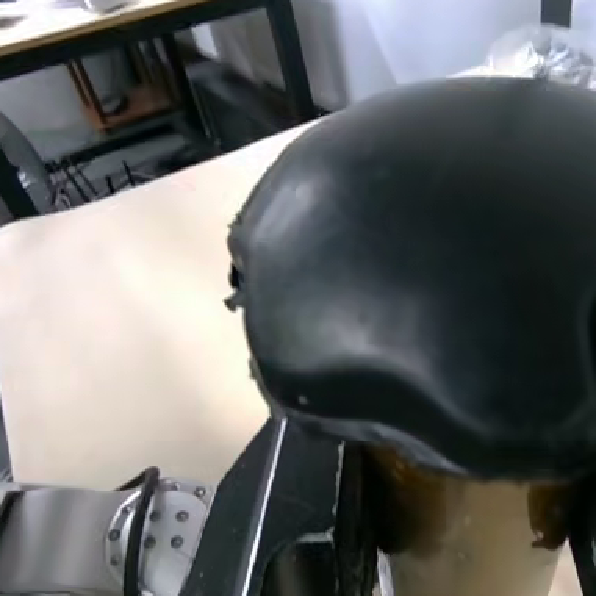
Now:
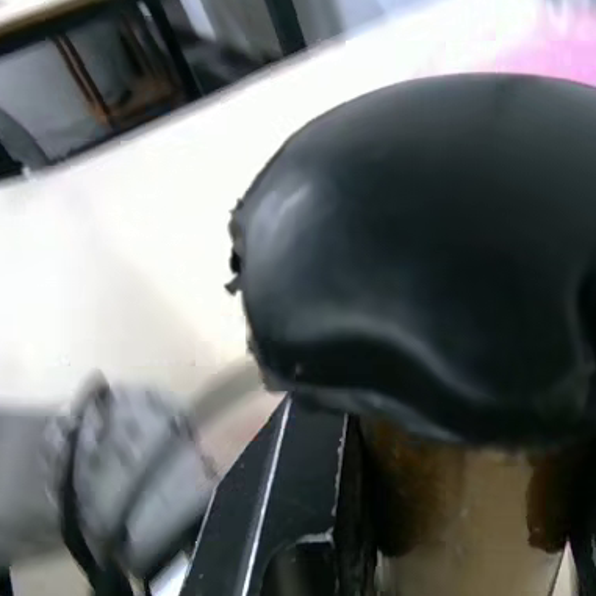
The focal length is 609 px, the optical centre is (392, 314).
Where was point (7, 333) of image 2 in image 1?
[28, 375]
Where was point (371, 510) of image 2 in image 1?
on the gripper
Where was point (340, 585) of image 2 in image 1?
on the gripper
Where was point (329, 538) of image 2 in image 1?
on the gripper
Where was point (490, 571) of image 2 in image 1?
on the gripper
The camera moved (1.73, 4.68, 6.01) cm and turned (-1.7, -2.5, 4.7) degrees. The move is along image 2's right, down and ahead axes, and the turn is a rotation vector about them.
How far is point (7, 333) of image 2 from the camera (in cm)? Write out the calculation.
Same point in image 1: (28, 375)
Lens distortion: small
Corrected for the turn = (28, 375) rotated by (1.7, 2.5, -4.7) degrees = (69, 383)
Shift in x = 69 - 7 = 62 px
Pixels from centre = 69 - 392 = -323 px
Depth = (focal length * move right - pixels from centre * move ahead) / shift = (609 * 1.73 - (-323) * 6.01) / 62 = (1053.57 - (-1941.23)) / 62 = 2994.8 / 62 = 48.3 cm
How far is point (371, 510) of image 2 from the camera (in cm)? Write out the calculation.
Same point in image 1: it moves with the camera, so can't triangulate
Estimated depth ~ 7.5 cm
